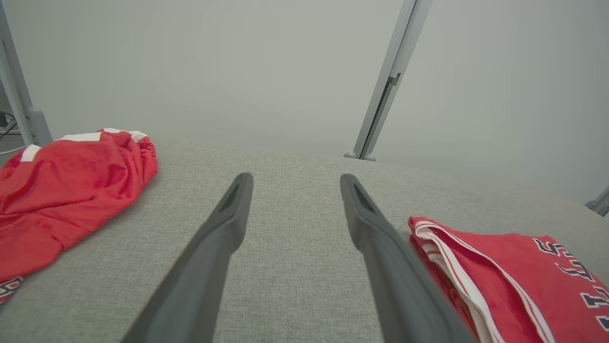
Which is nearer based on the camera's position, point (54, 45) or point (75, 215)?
point (75, 215)

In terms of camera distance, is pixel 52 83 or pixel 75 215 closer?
pixel 75 215

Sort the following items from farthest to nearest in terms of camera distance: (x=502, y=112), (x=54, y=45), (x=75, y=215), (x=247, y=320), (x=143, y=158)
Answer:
(x=502, y=112) → (x=54, y=45) → (x=143, y=158) → (x=75, y=215) → (x=247, y=320)

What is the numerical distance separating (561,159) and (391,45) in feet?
2.609

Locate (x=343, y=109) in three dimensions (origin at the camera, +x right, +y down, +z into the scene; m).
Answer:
(0.116, -0.164, 0.690)

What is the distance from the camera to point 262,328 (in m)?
0.169

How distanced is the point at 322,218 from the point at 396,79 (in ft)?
1.782

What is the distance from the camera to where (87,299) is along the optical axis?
16.3cm

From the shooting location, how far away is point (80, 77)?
60.9 centimetres

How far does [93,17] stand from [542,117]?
52.06 inches

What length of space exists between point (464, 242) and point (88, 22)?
87.5 centimetres

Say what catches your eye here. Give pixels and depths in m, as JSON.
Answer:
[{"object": "folded garment", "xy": [513, 271], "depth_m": 0.213}]

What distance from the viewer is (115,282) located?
0.580 ft

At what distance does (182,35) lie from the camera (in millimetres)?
571

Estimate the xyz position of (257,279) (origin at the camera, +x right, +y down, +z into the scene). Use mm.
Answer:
(-40, 99, 199)

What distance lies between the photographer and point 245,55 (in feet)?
1.980

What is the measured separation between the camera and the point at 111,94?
637 millimetres

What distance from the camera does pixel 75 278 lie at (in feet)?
0.568
